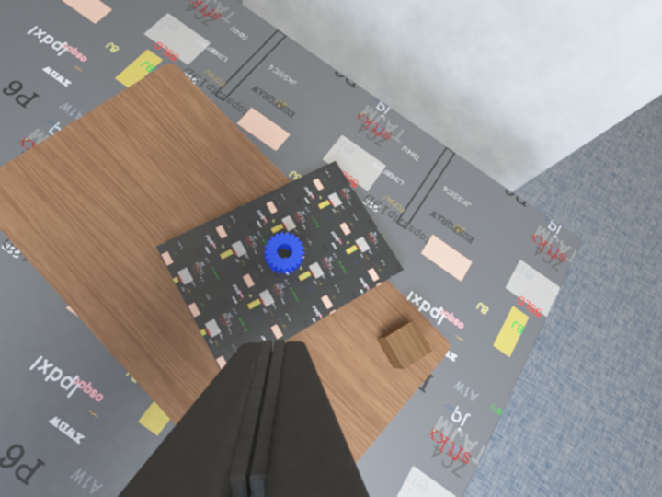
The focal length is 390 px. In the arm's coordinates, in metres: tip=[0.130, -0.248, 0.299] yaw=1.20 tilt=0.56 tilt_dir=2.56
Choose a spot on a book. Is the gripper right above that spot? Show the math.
Book: pixel (262, 295)
Going straight down, the gripper lands at: (269, 352)
Error right in the image ≈ -0.007 m
Error up in the image ≈ 0.053 m
Image right, in the arm's axes = (cos(yaw), sin(yaw)) = (cos(1.20), sin(1.20)) = (0.362, 0.932)
Image up, in the arm's axes = (-sin(yaw), cos(yaw)) = (-0.932, 0.362)
Move = error right × image right + error up × image up = -0.007 × (0.362, 0.932) + 0.053 × (-0.932, 0.362) = (-0.052, 0.013) m
Target = tip + move = (0.130, -0.248) + (-0.052, 0.013) = (0.078, -0.235) m
Distance to move = √((-0.052)² + 0.013²) = 0.054 m
Lined up (within 0.02 m)? 0.054 ≥ 0.02, so no
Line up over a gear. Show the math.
Gear: pixel (284, 244)
Going straight down, the gripper lands at: (269, 352)
Error right in the image ≈ 0.015 m
Error up in the image ≈ 0.101 m
Image right, in the arm's axes = (cos(yaw), sin(yaw)) = (cos(1.20), sin(1.20)) = (0.362, 0.932)
Image up, in the arm's axes = (-sin(yaw), cos(yaw)) = (-0.932, 0.362)
Move = error right × image right + error up × image up = 0.015 × (0.362, 0.932) + 0.101 × (-0.932, 0.362) = (-0.089, 0.051) m
Target = tip + move = (0.130, -0.248) + (-0.089, 0.051) = (0.041, -0.197) m
Distance to move = √((-0.089)² + 0.051²) = 0.103 m
Lined up already (within 0.02 m)? 0.103 ≥ 0.02, so no
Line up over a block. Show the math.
Block: pixel (404, 344)
Going straight down, the gripper lands at: (269, 352)
Error right in the image ≈ 0.126 m
Error up in the image ≈ 0.002 m
Image right, in the arm's axes = (cos(yaw), sin(yaw)) = (cos(1.20), sin(1.20)) = (0.362, 0.932)
Image up, in the arm's axes = (-sin(yaw), cos(yaw)) = (-0.932, 0.362)
Move = error right × image right + error up × image up = 0.126 × (0.362, 0.932) + 0.002 × (-0.932, 0.362) = (0.044, 0.118) m
Target = tip + move = (0.130, -0.248) + (0.044, 0.118) = (0.174, -0.130) m
Distance to move = √(0.044² + 0.118²) = 0.126 m
Lined up already (within 0.02 m)? 0.126 ≥ 0.02, so no
